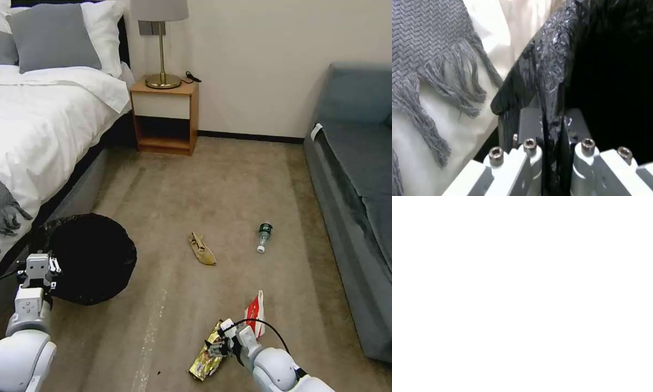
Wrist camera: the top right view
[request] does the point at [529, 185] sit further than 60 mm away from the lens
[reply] Yes.
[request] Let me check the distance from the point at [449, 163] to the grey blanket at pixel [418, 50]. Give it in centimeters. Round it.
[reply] Around 12 cm.
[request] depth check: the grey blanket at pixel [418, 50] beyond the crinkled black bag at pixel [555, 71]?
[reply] Yes.
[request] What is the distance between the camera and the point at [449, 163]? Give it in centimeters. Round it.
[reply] Around 25 cm.
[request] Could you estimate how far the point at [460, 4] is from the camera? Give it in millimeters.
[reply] Around 292 mm.
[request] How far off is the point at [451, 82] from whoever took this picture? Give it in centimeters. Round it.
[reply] Around 26 cm.
